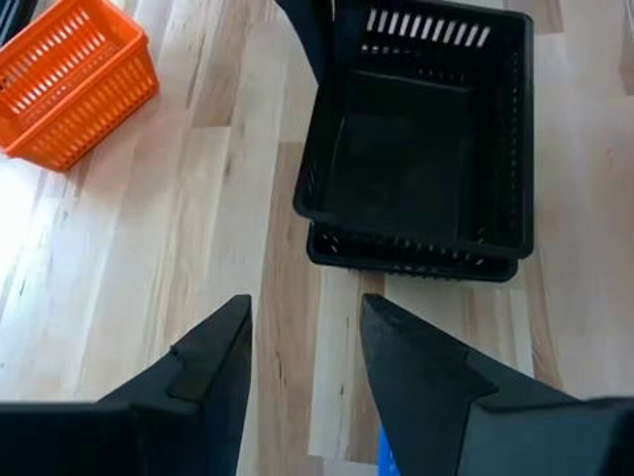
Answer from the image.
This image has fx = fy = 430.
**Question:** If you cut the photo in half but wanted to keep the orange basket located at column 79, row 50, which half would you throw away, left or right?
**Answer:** right

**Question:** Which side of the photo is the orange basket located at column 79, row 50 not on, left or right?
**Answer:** right

